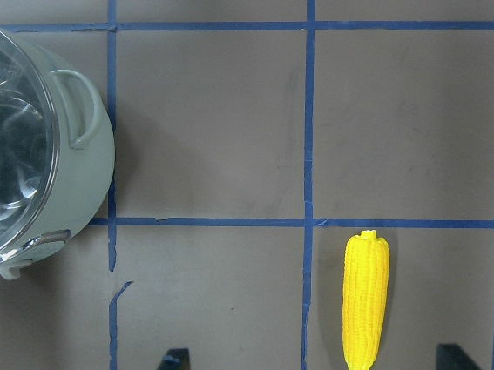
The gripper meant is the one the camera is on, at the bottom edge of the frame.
The corn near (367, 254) is to the right of the end effector, true? Write 1 for yes and 0 for no.
Answer: 1
How far away along the pointing direction is the corn from the gripper fingertips? Reply in plain English.
Answer: The corn is 29.4 centimetres ahead.
